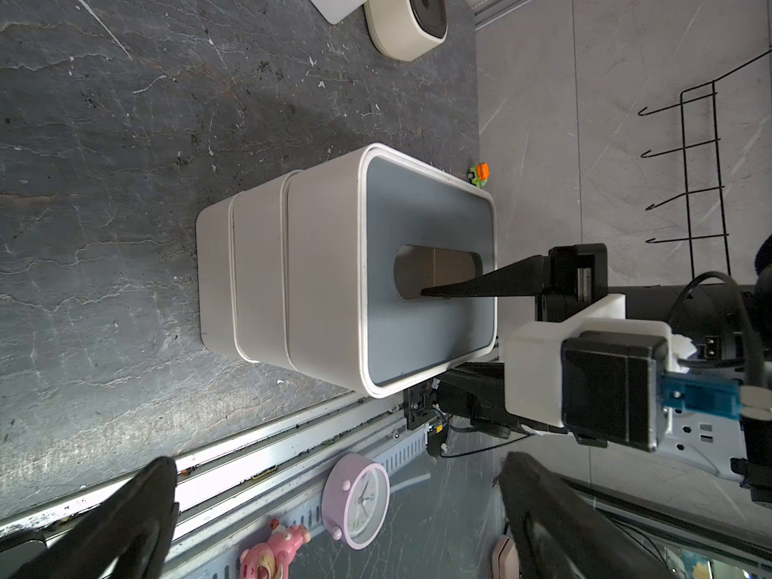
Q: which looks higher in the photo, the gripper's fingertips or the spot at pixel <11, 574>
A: the gripper's fingertips
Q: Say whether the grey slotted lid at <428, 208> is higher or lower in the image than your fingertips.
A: higher
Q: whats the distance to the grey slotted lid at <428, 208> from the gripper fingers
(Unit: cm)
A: 15.8 centimetres
